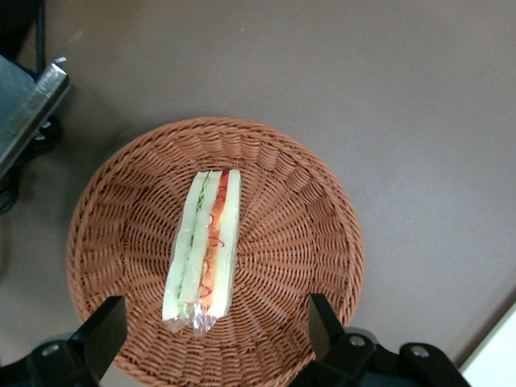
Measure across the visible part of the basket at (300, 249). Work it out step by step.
True size: about 28.8 cm
Edges: (67, 251), (363, 251)
Apparent size = 363 - 67 = 296 px
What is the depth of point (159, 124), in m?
0.342
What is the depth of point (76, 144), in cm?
34.1
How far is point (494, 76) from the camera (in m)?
0.346
